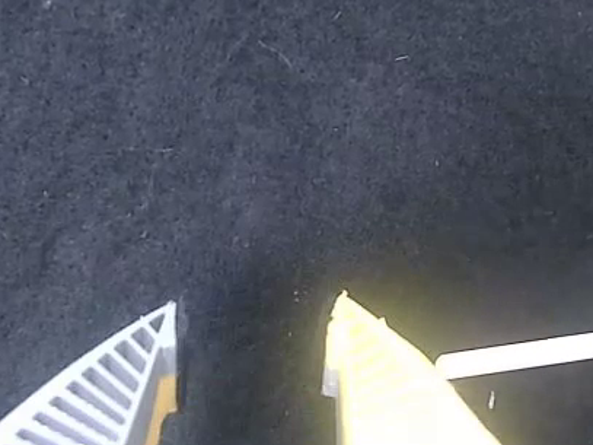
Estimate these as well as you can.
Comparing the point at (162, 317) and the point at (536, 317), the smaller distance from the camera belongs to the point at (162, 317).
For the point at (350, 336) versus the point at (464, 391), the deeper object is the point at (464, 391).
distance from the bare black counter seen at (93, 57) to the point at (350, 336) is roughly 9 cm
